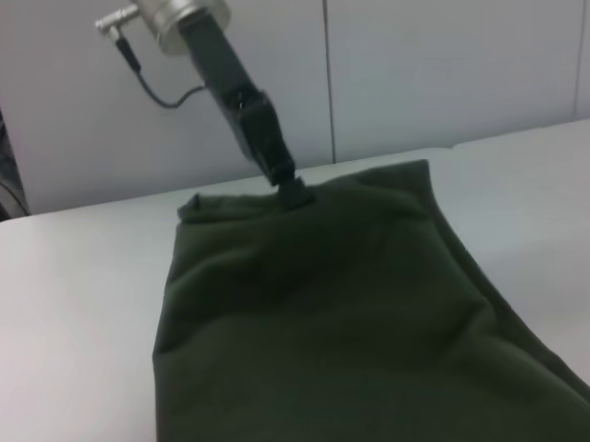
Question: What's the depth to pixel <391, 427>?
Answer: 31.4 centimeters from the camera.

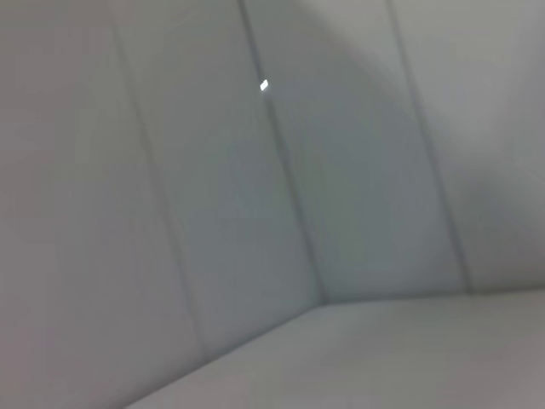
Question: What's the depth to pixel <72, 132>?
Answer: 92.5 centimeters from the camera.

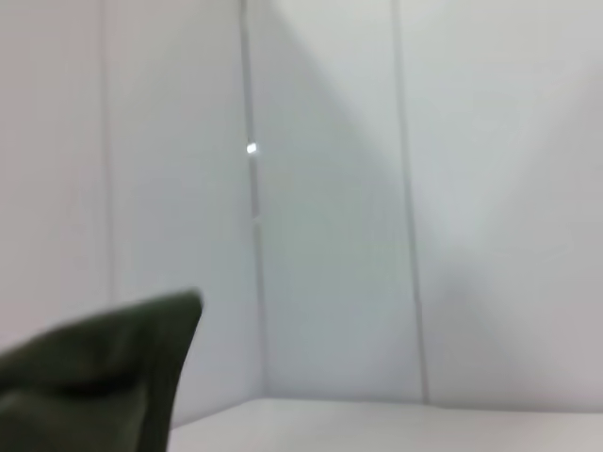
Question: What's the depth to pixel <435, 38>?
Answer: 105.6 centimeters from the camera.

